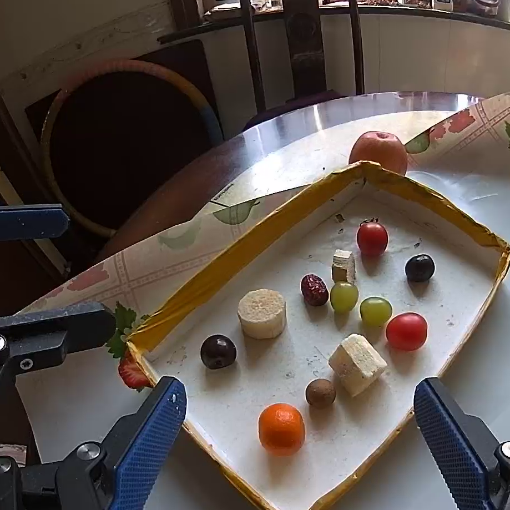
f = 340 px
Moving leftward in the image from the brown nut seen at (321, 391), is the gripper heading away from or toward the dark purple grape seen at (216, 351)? toward
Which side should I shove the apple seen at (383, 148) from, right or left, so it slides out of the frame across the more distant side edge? right
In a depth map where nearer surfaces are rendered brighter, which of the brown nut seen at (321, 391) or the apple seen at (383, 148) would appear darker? the apple
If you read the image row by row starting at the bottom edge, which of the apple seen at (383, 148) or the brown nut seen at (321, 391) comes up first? the brown nut
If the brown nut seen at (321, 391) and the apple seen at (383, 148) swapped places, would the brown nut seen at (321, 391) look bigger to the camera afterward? no
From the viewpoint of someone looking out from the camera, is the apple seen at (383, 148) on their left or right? right
